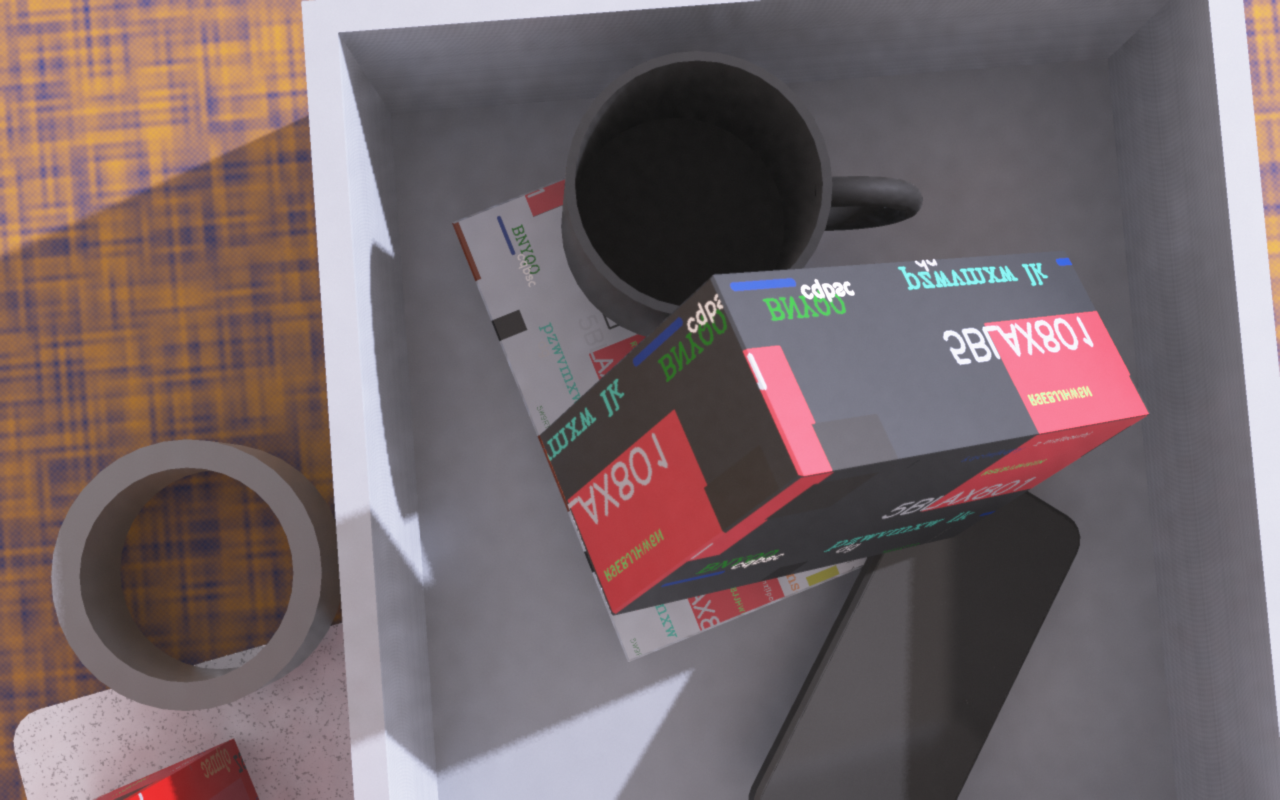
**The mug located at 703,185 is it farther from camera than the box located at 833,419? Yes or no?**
yes

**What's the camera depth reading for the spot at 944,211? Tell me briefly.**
Roughly 0.668 metres from the viewpoint.

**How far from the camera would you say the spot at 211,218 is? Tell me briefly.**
Somewhere near 0.674 metres.

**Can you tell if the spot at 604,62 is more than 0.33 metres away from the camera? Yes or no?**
yes

